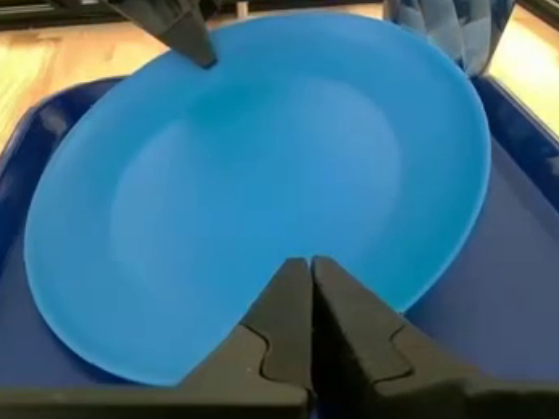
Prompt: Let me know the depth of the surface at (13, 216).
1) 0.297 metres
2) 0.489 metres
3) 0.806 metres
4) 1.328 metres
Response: 1

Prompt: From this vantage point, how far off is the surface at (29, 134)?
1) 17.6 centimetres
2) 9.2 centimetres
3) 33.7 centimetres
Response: 3

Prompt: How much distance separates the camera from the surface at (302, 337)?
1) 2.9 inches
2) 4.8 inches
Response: 1

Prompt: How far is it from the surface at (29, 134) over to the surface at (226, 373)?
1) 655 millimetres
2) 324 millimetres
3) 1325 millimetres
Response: 2

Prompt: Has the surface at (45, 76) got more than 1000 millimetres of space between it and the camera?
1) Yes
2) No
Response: 2

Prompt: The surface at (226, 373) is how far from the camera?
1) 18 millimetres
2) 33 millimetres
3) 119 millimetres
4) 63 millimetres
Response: 4

